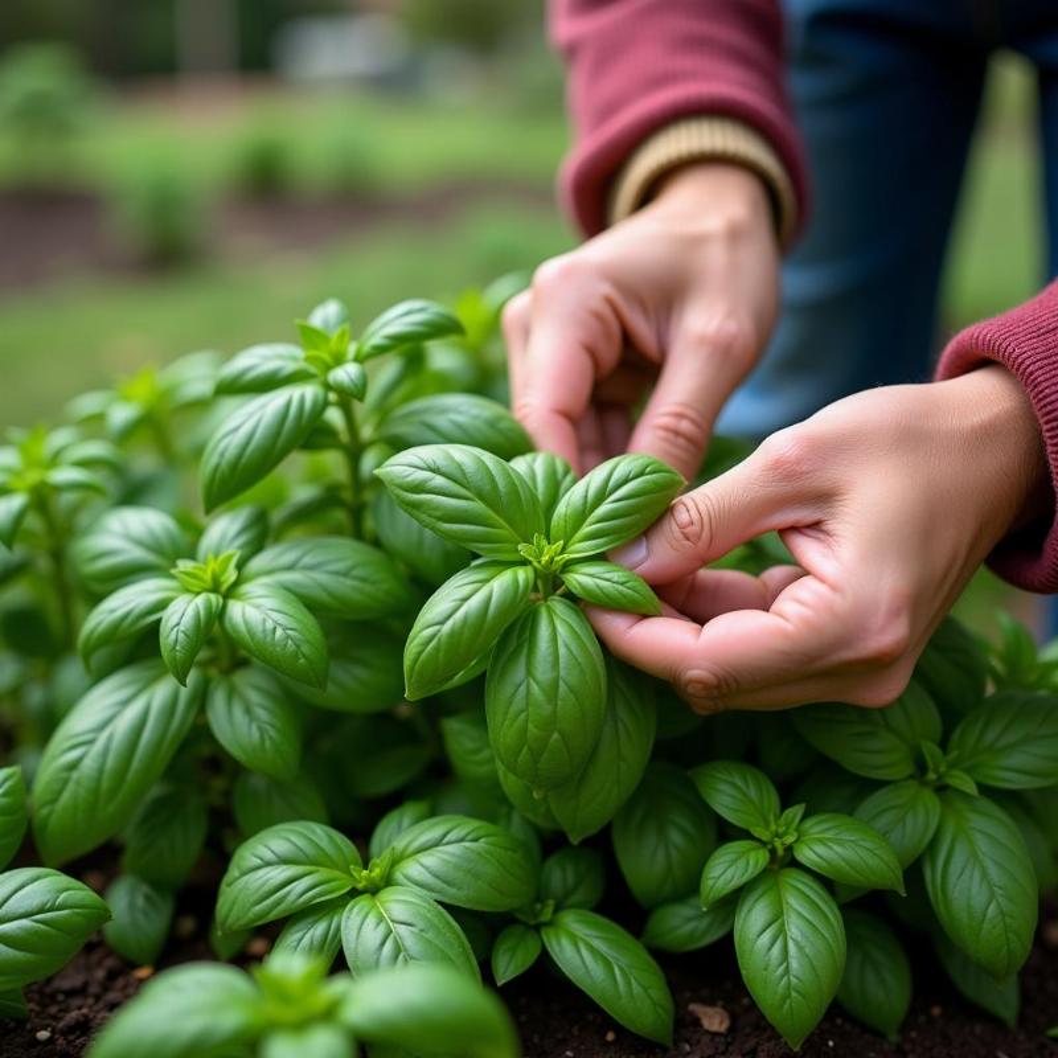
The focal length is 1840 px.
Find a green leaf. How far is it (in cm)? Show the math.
Location: (107, 757)
Edges: (41, 854), (168, 675)
Size in pixels = sqrt((168 - 41)^2 + (854 - 675)^2) = 219 px
True size: about 6.6 cm
Distance from the camera = focal length * true size / size in pixels = 1840 * 6.6 / 219 = 55.5 cm
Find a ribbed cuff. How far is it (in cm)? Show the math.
Location: (705, 150)
Edges: (626, 162), (788, 173)
Size in pixels = sqrt((788 - 626)^2 + (173 - 162)^2) = 162 px
True size: about 6.4 cm
Distance from the camera = focal length * true size / size in pixels = 1840 * 6.4 / 162 = 72.7 cm
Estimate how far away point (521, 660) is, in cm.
50.6
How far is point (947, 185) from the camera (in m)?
0.935
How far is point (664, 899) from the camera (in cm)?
55.6
